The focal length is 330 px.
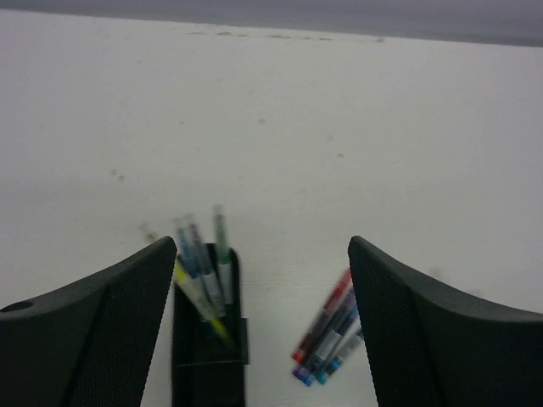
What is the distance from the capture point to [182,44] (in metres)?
0.45

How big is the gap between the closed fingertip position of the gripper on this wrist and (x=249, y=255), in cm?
21.4

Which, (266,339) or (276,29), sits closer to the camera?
(266,339)

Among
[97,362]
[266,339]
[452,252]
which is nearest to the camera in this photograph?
[97,362]

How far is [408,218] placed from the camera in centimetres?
39.7

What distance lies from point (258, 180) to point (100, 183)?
0.18m

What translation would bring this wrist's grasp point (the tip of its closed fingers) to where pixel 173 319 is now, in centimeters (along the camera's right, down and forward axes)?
(-6.7, 5.8, 9.1)

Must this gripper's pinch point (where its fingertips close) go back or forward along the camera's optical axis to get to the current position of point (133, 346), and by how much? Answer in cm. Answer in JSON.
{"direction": "back", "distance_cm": 4.0}

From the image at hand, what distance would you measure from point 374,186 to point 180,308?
0.881 feet

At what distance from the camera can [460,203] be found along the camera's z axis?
41.3 centimetres

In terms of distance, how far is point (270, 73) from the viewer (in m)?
0.45

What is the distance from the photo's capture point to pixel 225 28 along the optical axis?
46.9 cm

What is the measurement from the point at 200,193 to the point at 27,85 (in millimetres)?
256

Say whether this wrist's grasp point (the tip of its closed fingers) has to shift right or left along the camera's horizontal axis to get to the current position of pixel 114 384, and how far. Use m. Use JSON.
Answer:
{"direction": "left", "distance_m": 0.039}

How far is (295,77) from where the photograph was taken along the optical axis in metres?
0.45

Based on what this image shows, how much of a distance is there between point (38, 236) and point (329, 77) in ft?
1.32

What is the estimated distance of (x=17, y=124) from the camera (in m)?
0.38

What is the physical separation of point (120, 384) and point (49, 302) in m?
0.04

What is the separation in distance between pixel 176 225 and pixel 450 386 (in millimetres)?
329

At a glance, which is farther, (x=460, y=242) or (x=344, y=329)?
(x=460, y=242)

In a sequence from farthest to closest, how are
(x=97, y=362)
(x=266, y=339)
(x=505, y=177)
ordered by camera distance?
(x=505, y=177), (x=266, y=339), (x=97, y=362)

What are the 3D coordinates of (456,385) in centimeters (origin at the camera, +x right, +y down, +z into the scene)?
(3.6, 3.6, 6.5)

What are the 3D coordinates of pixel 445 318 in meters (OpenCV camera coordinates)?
(0.036, 0.024, 0.071)

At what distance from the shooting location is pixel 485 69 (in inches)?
19.67

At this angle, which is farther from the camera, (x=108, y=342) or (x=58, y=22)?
(x=58, y=22)

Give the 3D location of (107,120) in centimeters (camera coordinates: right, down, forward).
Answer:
(-20.4, -10.3, 39.5)

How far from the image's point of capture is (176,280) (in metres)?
0.25
